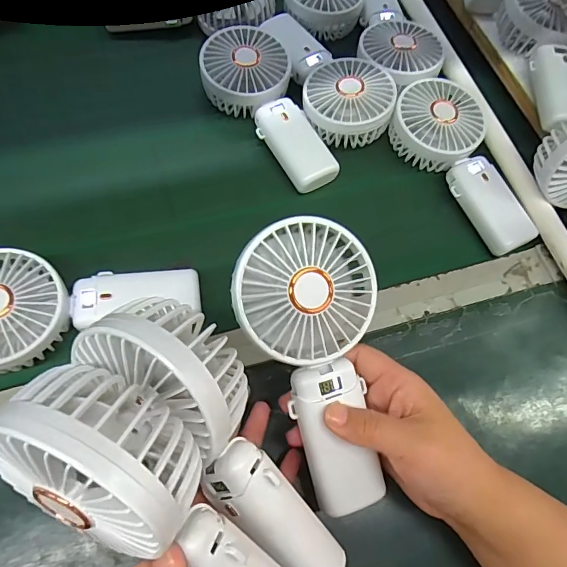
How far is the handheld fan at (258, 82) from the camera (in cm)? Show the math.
Opposite edges: (225, 27), (304, 193)
Actual size ≈ 18.1 cm
Size in the image = sqrt((304 - 225)^2 + (193 - 27)^2) = 184 px
Focal length ≈ 440 px
Depth = focal length * actual size / size in the image = 440 * 18.1 / 184 = 43.3 cm
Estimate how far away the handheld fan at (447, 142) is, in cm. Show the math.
Opposite edges: (400, 92), (537, 236)
Actual size ≈ 19.1 cm
Size in the image = sqrt((537 - 400)^2 + (236 - 92)^2) = 199 px
Depth = focal length * actual size / size in the image = 440 * 19.1 / 199 = 42.2 cm
